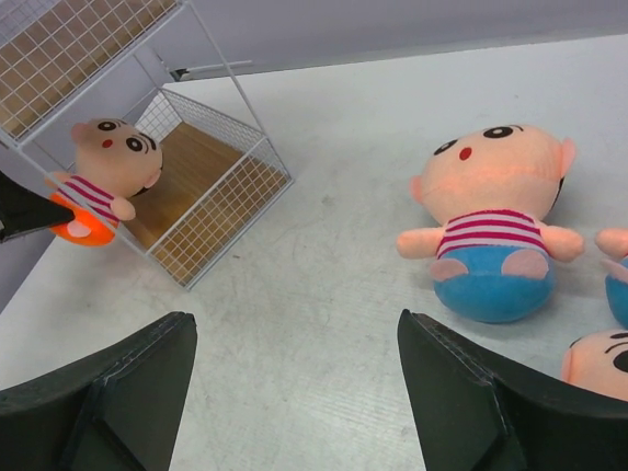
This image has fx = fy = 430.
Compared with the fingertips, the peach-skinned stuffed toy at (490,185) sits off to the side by 15 centimetres to the right.
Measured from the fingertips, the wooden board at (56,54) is 32 centimetres away.
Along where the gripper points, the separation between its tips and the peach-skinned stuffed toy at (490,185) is 18 centimetres.
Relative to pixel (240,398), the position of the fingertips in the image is higher.
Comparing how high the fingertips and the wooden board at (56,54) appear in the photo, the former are lower.
